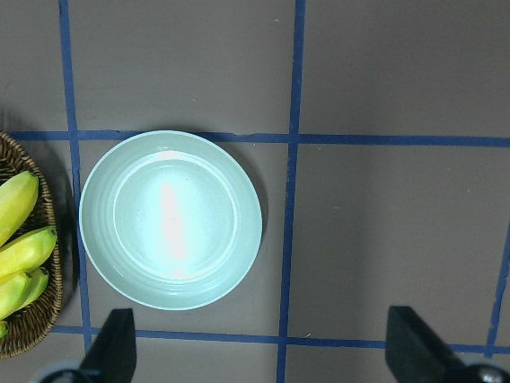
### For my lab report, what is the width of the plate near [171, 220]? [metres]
Around 0.197 metres

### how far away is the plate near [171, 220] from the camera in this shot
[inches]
Around 18.4 inches

